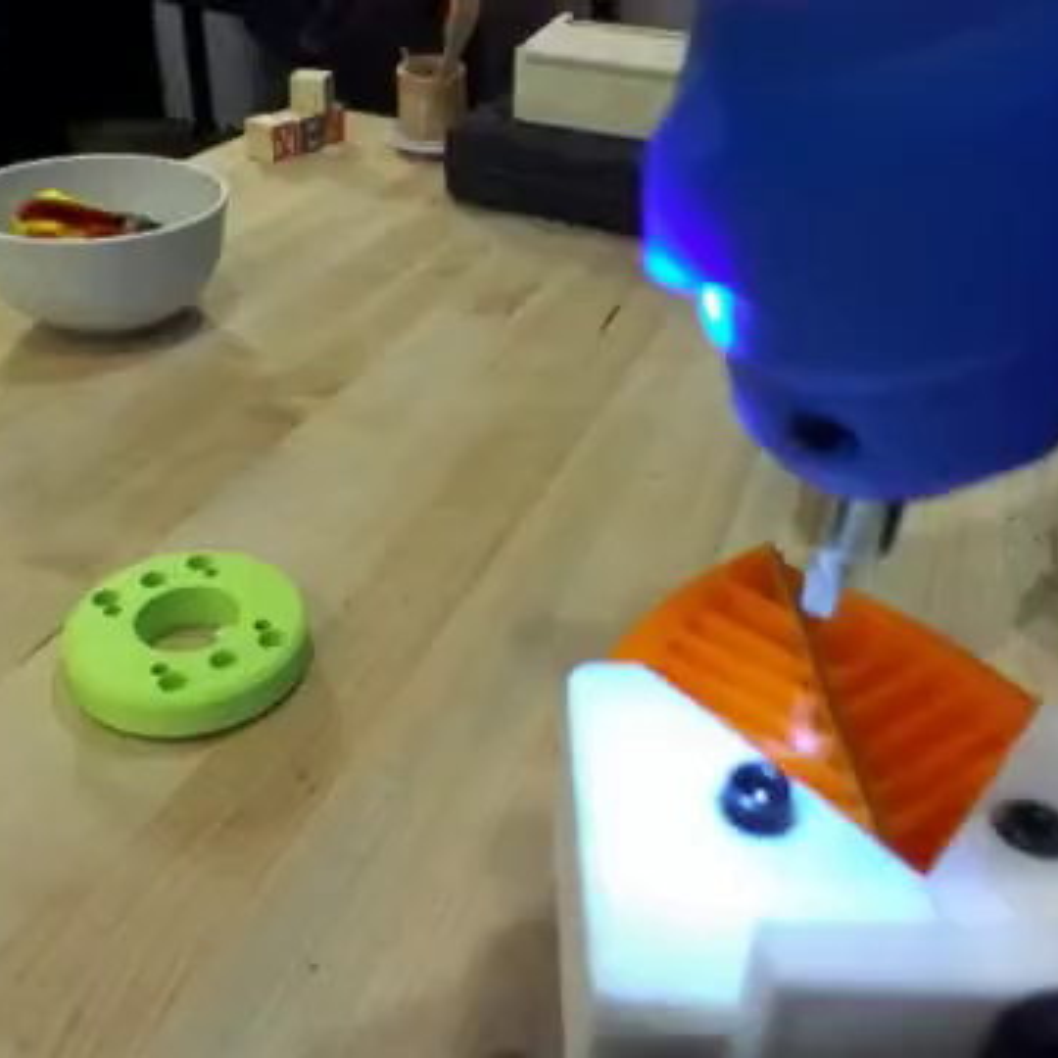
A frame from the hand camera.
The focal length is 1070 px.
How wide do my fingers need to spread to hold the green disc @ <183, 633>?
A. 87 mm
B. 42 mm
A.
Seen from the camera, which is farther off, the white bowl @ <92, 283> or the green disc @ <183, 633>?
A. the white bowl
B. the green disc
A.
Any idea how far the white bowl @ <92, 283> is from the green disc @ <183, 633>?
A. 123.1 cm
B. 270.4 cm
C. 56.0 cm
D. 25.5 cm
D.
